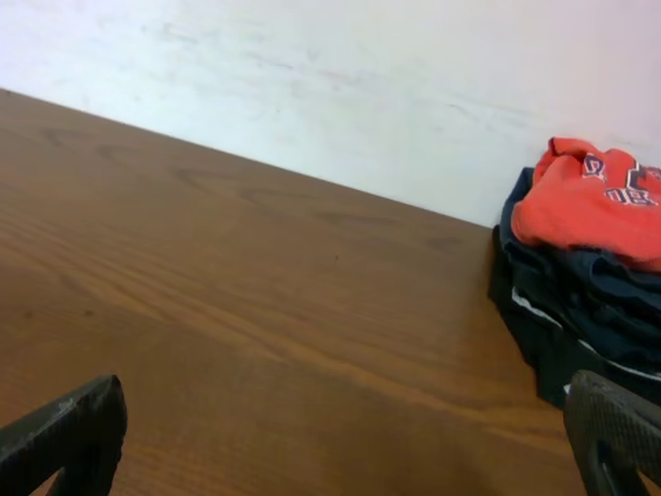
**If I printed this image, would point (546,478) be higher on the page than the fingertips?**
no

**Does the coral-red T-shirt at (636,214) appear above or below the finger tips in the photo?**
above

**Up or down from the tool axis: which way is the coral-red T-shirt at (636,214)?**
down

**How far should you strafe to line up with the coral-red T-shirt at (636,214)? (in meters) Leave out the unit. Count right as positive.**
+0.249

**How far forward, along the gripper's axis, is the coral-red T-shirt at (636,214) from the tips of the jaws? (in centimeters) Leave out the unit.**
28.4

